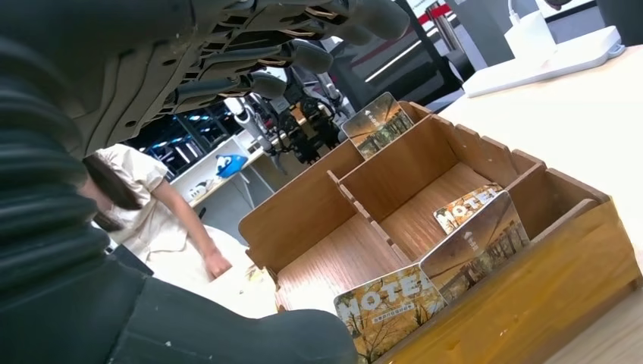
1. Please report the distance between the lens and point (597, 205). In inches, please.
6.7 in
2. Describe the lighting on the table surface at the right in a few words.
Very bright, nearly washed out
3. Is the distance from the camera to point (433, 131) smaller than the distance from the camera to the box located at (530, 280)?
no
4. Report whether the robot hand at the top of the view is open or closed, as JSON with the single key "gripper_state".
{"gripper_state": "open"}
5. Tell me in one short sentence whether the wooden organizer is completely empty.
No, there are printed cards in it.
